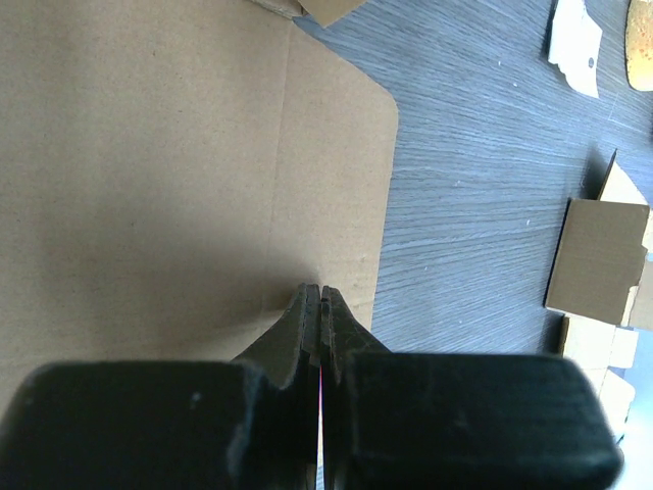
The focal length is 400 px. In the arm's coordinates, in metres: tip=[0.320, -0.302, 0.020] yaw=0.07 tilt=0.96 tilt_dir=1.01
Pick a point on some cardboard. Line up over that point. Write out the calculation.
Cardboard: at (196, 155)
Going straight down, the gripper lands at: (308, 292)
Offset right in the image ≈ -0.043 m
Offset up in the image ≈ 0.049 m
Image right, in the arm's axes = (cos(yaw), sin(yaw)) = (cos(0.07), sin(0.07)) = (0.998, 0.070)
Image up, in the arm's axes = (-sin(yaw), cos(yaw)) = (-0.070, 0.998)
Move = offset right × image right + offset up × image up = -0.043 × (0.998, 0.070) + 0.049 × (-0.070, 0.998) = (-0.046, 0.046) m
New position = tip + move = (0.320, -0.302) + (-0.046, 0.046) = (0.274, -0.256) m
Distance to move = √((-0.046)² + 0.046²) = 0.065 m
Already lined up (within 0.02 m)? 0.065 ≥ 0.02, so no
